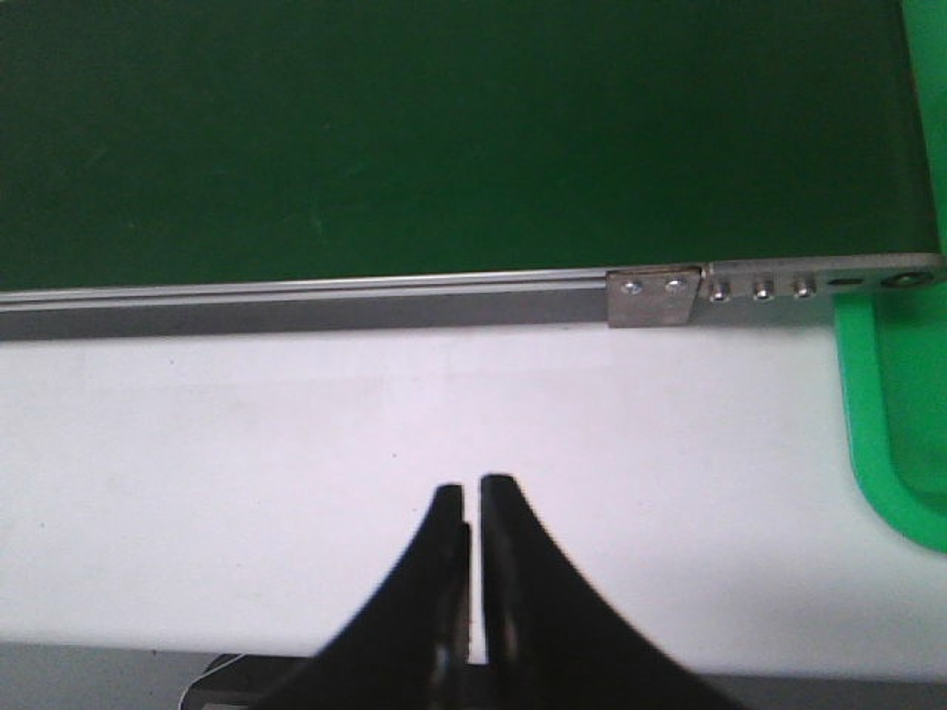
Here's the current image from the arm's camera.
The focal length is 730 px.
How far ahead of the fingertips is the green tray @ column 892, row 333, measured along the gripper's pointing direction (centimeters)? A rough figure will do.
Approx. 19 cm
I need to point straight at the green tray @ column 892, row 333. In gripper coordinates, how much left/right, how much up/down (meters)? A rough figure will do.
Right 0.17 m; down 0.03 m
